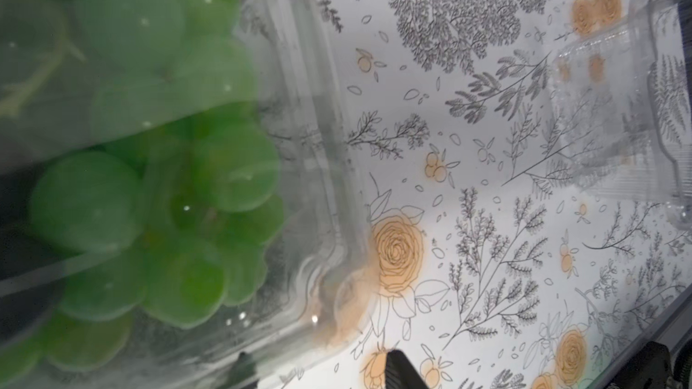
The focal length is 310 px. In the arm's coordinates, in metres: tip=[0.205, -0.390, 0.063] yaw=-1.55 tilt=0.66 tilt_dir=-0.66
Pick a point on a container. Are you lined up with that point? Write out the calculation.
Container: pixel (650, 97)
Going straight down, the gripper lands at: (270, 314)
Offset right in the picture ≈ 0.360 m
Offset up in the picture ≈ 0.135 m
Picture right, in the arm's axes = (cos(yaw), sin(yaw)) = (cos(-1.55), sin(-1.55)) = (0.021, -1.000)
Picture up, in the arm's axes = (-sin(yaw), cos(yaw)) = (1.000, 0.021)
Move = offset right * picture right + offset up * picture up = 0.360 * (0.021, -1.000) + 0.135 * (1.000, 0.021) = (0.143, -0.357) m
New position = tip + move = (0.205, -0.390) + (0.143, -0.357) = (0.348, -0.747) m
Length of the move = sqrt(0.143^2 + (-0.357)^2) = 0.385 m
Lined up (within 0.02 m)? 0.385 >= 0.02, so no
